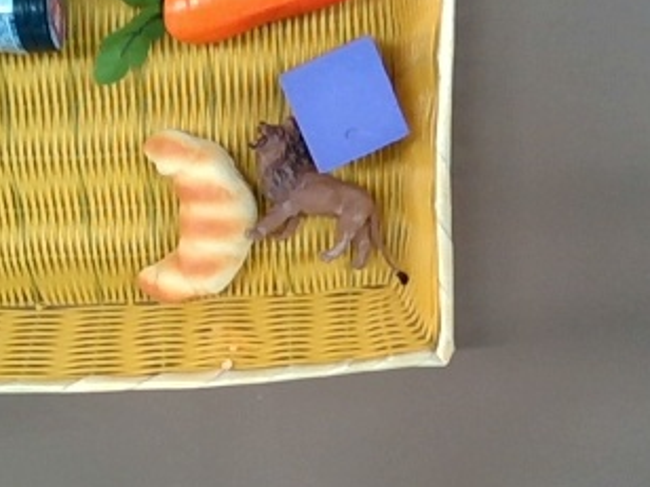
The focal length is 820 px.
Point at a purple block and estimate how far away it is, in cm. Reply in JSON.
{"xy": [342, 98], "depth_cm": 47.7}
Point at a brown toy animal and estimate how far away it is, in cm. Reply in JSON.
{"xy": [300, 192], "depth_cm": 51.9}
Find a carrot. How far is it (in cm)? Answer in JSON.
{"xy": [207, 7], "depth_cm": 47.4}
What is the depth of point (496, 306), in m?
0.585
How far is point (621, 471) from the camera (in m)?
0.632
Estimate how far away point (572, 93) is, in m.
0.537
